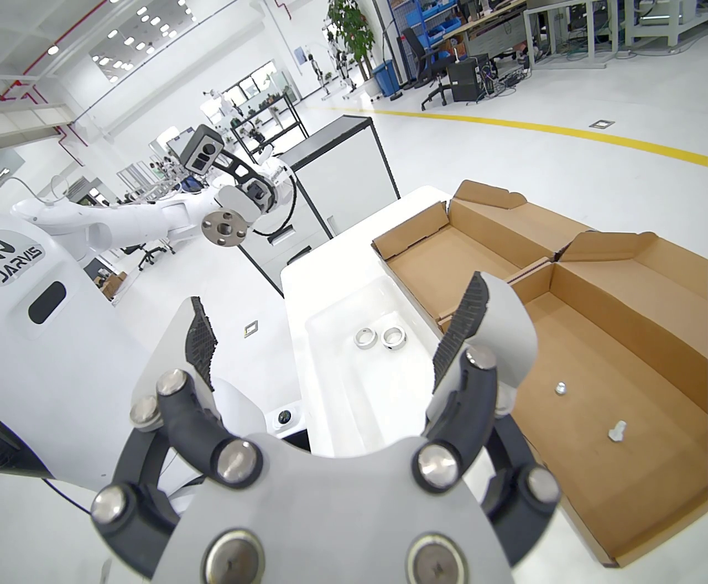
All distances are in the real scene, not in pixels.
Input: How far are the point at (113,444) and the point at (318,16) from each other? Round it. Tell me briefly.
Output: About 6.8m, straight-line.
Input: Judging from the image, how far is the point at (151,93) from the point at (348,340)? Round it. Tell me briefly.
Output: Just about 6.6m.
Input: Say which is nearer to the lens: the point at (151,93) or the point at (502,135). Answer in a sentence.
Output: The point at (502,135) is the nearer one.
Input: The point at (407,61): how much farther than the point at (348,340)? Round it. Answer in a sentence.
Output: My estimate is 3.6m.
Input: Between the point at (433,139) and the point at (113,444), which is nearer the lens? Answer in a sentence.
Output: The nearer one is the point at (113,444).
